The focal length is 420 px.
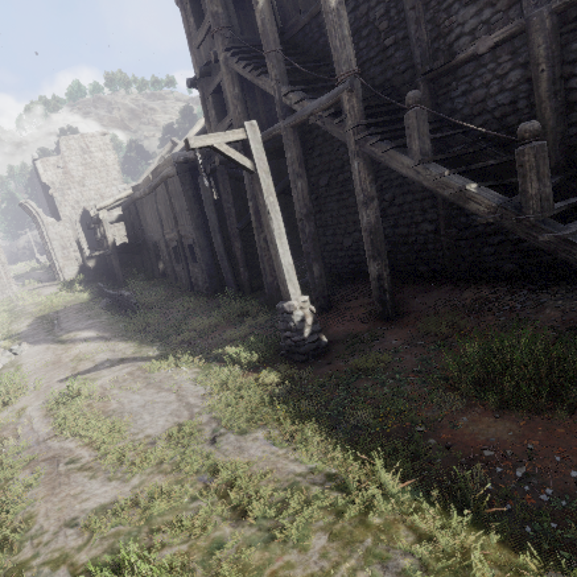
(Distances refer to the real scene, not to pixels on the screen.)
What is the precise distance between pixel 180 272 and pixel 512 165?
15.5 metres

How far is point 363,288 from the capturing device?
12665mm

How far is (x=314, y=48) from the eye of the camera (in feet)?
41.8

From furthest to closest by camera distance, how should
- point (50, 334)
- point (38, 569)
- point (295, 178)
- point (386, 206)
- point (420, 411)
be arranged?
point (50, 334) > point (386, 206) > point (295, 178) > point (420, 411) > point (38, 569)

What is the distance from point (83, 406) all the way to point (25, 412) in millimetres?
1628

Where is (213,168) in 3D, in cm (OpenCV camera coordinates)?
(-271, -418, 1494)

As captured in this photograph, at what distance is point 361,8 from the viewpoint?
11105 mm

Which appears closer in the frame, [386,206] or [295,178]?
[295,178]

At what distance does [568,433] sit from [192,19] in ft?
48.8

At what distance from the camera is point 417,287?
11.2 metres

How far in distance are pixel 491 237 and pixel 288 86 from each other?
19.8 ft

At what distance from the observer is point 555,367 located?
552 centimetres

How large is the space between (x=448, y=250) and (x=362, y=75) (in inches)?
199

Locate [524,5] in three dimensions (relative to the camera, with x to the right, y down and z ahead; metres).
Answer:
(4.04, -4.87, 8.16)

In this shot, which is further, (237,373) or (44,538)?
(237,373)

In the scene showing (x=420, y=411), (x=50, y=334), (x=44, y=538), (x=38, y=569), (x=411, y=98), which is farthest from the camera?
(x=50, y=334)

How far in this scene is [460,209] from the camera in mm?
10284

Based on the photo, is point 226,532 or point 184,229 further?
point 184,229

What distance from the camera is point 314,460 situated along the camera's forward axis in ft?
16.8

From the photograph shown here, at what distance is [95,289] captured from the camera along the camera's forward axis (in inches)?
1007

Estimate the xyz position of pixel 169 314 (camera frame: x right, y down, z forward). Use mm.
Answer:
(-4683, 1061, 16036)

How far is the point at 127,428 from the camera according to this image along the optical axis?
7153mm

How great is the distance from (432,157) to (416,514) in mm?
6316
